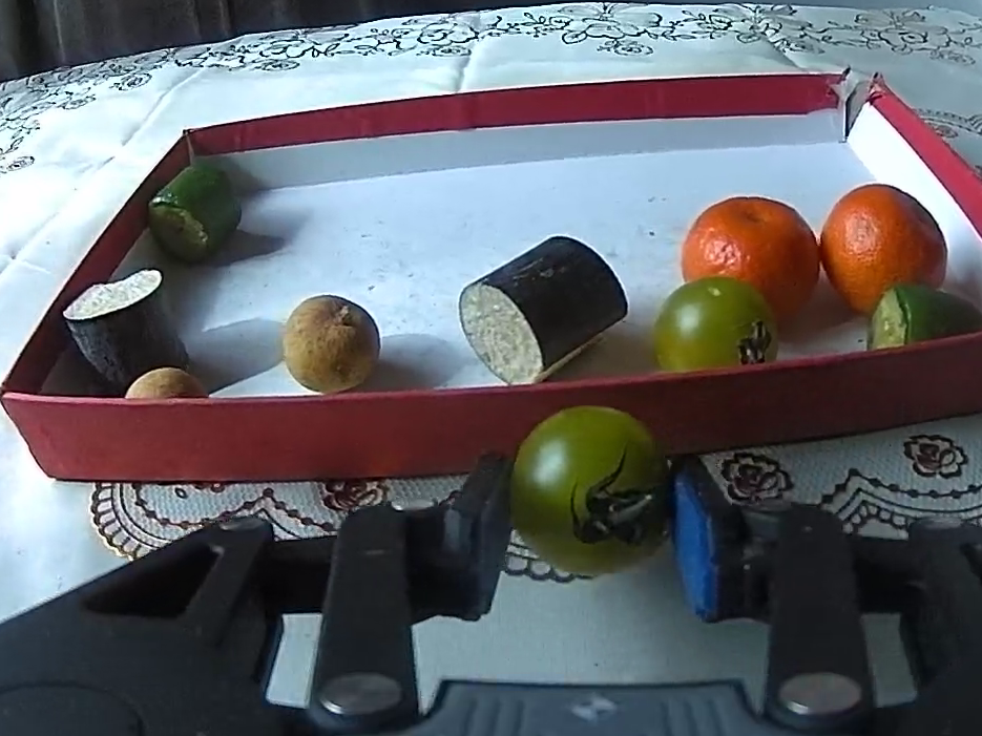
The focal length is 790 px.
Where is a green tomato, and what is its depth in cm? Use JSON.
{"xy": [588, 485], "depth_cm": 13.7}
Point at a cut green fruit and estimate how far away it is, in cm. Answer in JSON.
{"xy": [196, 210], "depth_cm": 27.6}
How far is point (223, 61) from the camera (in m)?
0.529
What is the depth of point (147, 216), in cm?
27.6
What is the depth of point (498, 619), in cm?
16.5
